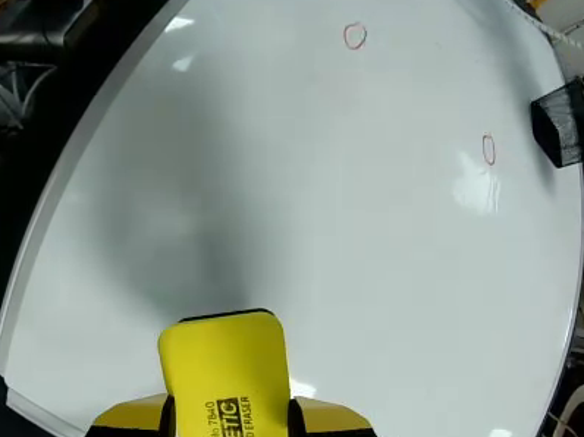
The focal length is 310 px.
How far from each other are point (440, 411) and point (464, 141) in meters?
0.232

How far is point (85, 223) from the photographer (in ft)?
0.529

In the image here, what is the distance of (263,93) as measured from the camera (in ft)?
0.673

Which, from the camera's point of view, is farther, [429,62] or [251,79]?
[429,62]

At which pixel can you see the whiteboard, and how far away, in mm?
(239, 172), 191 mm

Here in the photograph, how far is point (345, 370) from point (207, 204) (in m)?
0.139

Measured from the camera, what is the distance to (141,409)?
72 millimetres

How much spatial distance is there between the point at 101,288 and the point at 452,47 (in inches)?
15.89

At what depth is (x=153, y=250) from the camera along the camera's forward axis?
16.9cm

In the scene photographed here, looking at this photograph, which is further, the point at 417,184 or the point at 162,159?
the point at 417,184

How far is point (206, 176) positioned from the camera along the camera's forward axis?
0.185m

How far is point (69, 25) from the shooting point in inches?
23.94

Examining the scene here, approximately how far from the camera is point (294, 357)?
7.05 inches

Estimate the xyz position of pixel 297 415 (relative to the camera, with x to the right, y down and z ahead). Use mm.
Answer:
(4, 61, 83)

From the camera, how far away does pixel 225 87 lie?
19.9 centimetres

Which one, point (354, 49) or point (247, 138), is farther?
point (354, 49)

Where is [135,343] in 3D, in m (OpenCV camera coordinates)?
(-0.092, 0.074, 0.156)

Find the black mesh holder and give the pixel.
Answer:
[567,126]

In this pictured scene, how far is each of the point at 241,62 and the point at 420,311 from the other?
0.726 feet
